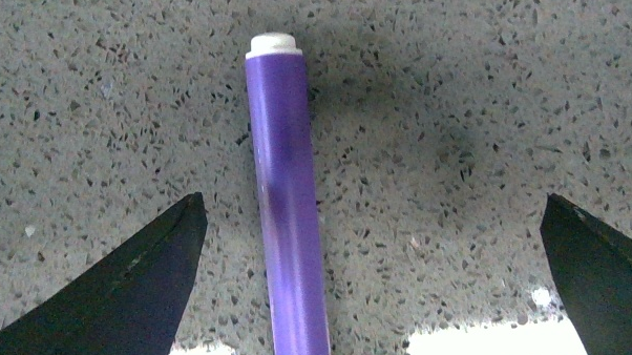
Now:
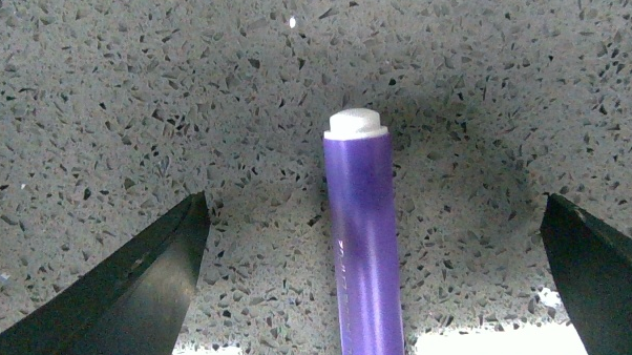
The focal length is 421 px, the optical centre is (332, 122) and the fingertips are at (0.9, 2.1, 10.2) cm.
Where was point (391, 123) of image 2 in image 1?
[309, 51]
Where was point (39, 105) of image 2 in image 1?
out of view
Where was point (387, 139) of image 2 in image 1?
[301, 58]
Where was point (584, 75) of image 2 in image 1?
[483, 9]
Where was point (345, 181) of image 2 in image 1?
[261, 94]
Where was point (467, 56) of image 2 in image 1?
out of view
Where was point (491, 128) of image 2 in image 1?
[401, 57]
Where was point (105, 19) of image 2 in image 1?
out of view
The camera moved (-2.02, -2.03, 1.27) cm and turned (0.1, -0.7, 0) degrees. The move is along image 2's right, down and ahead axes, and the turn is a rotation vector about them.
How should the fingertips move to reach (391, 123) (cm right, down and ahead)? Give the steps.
In image 1: (309, 51)
Lens distortion: small
Without the rotation = (309, 51) rotated by (-0.1, 0.7, 0) degrees = (314, 52)
Parallax in x = 314 - 391 = -77 px
Pixels from centre = 314 - 332 = -18 px
Depth = (focal length * move right - pixels from centre * move ahead) / parallax = (421 * (-2.02) - (-18) * 1.27) / (-77) = (-850.42 - (-22.86)) / (-77) = -827.56 / (-77) = 10.7 cm
Right of the camera = (x - centre x) * depth / focal length = (391 - 332) * 10.7 / 421 = 1.5 cm
Down from the camera = (y - centre y) * depth / focal length = (123 - 122) * 10.7 / 421 = 0.0 cm
Offset = (right, down, depth) - fingertips = (1.5, 0.0, 10.7) - (0.9, 2.1, 10.2) = (0.6, -2.1, 0.5) cm
Would closing now pinch that exact spot? no
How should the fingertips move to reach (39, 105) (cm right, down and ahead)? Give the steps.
In image 1: out of view, so can't triangulate
Estimated depth ~ 10.7 cm
Right of the camera ~ -7.6 cm
Down from the camera ~ -0.4 cm
Offset = (right, down, depth) - fingertips = (-7.6, -0.4, 10.7) - (0.9, 2.1, 10.2) = (-8.5, -2.5, 0.5) cm
Would closing now pinch that exact spot? no
